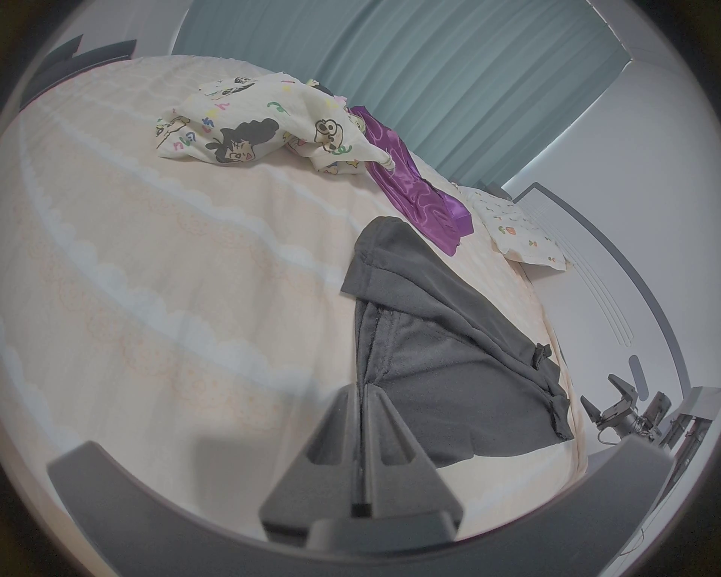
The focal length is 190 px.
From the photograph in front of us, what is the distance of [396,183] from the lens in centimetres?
28.5

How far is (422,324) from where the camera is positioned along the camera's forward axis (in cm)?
14.7

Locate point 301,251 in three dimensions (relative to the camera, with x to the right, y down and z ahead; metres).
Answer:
(-0.041, -0.027, 0.135)

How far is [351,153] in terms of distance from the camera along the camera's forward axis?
0.192m

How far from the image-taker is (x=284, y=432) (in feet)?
0.225

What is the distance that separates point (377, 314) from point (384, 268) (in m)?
0.037

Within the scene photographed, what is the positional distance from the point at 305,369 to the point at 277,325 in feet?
0.086

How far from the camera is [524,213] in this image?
941mm

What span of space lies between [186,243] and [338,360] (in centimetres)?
11.0

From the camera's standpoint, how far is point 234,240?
0.108m

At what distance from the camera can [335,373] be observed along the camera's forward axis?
0.098m

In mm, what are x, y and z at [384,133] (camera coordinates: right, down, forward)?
(46, -286, 301)

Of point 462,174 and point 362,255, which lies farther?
point 462,174

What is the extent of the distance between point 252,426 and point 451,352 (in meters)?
0.146

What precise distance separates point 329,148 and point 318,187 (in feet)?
0.144

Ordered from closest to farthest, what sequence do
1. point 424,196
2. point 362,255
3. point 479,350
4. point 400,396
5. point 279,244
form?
point 400,396 → point 279,244 → point 362,255 → point 479,350 → point 424,196

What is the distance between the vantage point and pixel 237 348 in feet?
0.256

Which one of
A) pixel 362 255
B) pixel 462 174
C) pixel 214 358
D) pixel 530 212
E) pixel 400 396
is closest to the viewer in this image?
pixel 214 358

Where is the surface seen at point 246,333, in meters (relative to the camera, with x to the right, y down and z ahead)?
(-0.054, 0.021, 0.084)

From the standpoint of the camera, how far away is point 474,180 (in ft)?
4.425

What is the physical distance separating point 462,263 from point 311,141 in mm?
295

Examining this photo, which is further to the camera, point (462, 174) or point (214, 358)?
point (462, 174)

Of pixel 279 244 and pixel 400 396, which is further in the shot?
pixel 279 244
